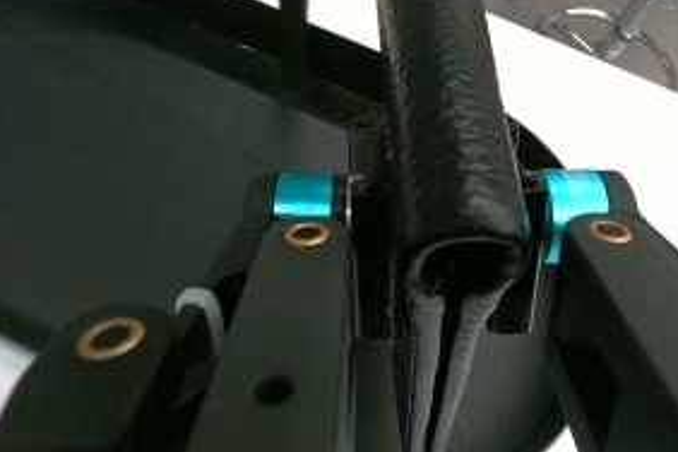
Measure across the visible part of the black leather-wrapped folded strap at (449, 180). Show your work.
Physical size ≈ 1.9 cm
Endpoints: (393, 183), (520, 177)
Size in pixels = sqrt((520 - 393)^2 + (183 - 177)^2) = 127 px
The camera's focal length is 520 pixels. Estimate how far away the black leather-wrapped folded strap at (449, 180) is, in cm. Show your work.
Distance = focal length * physical size / size in pixels = 520 * 1.9 / 127 = 7.8 cm
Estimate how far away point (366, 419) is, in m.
0.159
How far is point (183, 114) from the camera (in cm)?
20.5
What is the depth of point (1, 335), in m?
0.154
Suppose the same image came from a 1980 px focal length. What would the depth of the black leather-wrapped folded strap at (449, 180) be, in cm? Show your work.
Distance = focal length * physical size / size in pixels = 1980 * 1.9 / 127 = 29.6 cm
